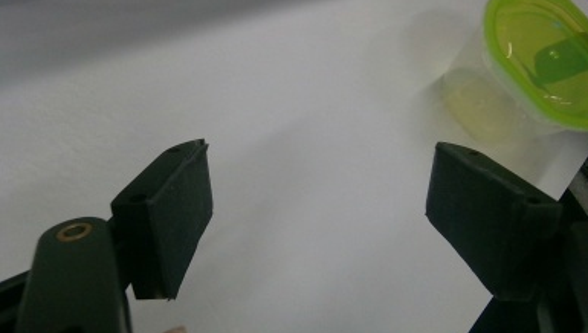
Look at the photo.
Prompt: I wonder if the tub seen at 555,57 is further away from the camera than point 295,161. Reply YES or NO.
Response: YES

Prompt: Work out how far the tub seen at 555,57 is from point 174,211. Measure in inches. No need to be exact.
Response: Roughly 11 inches.

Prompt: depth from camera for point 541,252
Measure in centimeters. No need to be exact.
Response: That's 7 centimeters.

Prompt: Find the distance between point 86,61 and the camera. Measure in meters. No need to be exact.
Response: 0.16 meters.

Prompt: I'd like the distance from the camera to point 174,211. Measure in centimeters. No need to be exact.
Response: 8 centimeters, roughly.

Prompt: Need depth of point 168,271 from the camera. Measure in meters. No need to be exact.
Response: Close to 0.08 meters.

